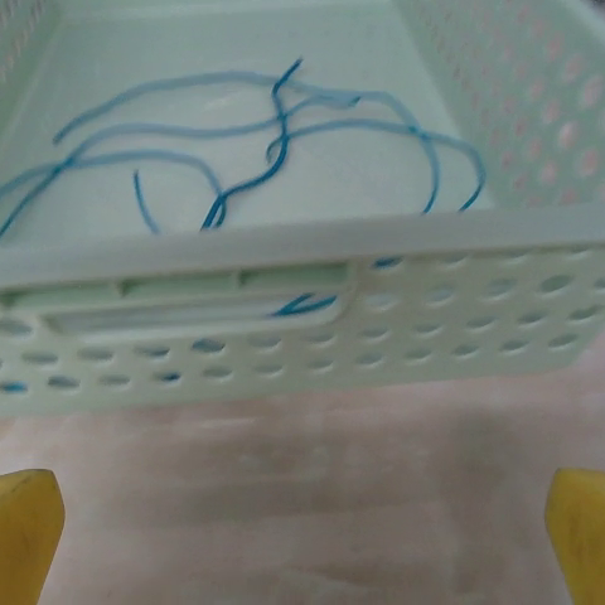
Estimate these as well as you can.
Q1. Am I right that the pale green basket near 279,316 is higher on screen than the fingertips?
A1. yes

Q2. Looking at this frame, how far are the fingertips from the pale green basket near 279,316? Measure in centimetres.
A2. roughly 4.6 centimetres

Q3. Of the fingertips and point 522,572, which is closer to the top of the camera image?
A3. the fingertips

